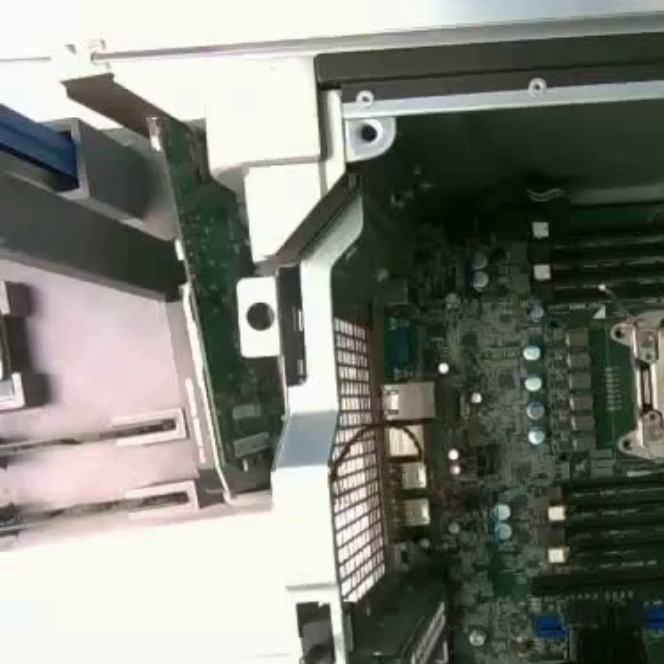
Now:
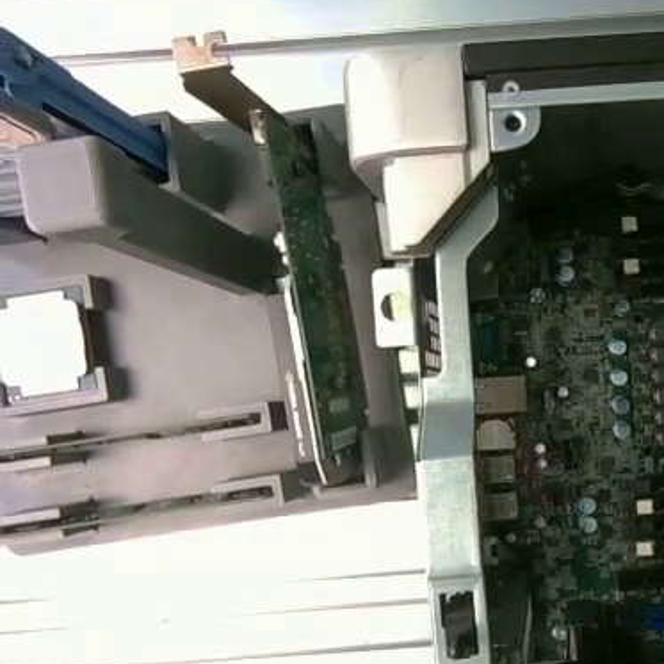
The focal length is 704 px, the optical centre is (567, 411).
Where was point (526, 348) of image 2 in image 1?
[441, 353]
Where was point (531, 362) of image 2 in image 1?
[443, 368]
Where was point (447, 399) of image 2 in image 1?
[311, 407]
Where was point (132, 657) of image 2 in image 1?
[52, 663]
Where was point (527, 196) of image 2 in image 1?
[439, 202]
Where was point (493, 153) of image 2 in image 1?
[350, 163]
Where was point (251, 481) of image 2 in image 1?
[167, 487]
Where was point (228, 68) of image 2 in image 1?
[109, 76]
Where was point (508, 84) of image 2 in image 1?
[362, 94]
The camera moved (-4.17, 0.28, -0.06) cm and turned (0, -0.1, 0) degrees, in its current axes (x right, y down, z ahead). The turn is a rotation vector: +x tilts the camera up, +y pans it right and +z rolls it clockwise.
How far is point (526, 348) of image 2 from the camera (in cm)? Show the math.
Same point in image 1: (441, 353)
Lens distortion: small
Corrected for the turn = (441, 353) rotated by (0, 0.1, 0) degrees = (442, 353)
Shift in x = 442 − 526 = -84 px
Pixels from centre = 442 − 567 = -125 px
Depth = (focal length × move right − pixels from centre × move ahead) / shift = (704 × (-4.17) − (-125) × (-0.06)) / (-84) = (-2935.68 − 7.5) / (-84) = -2943.18 / (-84) = 35.0 cm
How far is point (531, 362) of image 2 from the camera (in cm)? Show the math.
Same point in image 1: (443, 368)
Lens distortion: small
Corrected for the turn = (443, 368) rotated by (0, 0.1, 0) degrees = (444, 368)
Shift in x = 444 − 531 = -87 px
Pixels from centre = 444 − 567 = -123 px
Depth = (focal length × move right − pixels from centre × move ahead) / shift = (704 × (-4.17) − (-123) × (-0.06)) / (-87) = (-2935.68 − 7.38) / (-87) = -2943.06 / (-87) = 33.8 cm
